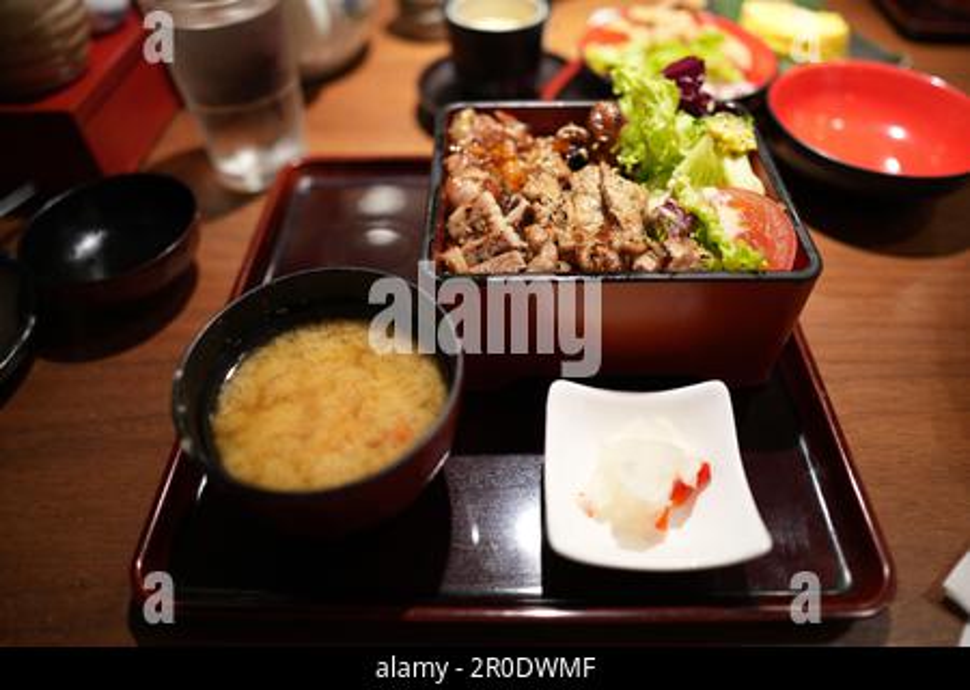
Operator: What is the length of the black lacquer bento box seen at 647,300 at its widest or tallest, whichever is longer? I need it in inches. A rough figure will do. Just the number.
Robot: 7
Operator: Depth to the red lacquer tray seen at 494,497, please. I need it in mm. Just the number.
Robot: 388
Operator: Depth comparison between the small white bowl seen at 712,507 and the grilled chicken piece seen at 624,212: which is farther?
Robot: grilled chicken piece
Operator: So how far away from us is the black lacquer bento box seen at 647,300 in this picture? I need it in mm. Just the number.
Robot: 390
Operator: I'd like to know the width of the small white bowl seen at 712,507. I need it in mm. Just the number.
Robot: 102
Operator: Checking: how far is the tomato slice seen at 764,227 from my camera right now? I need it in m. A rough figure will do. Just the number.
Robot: 0.42
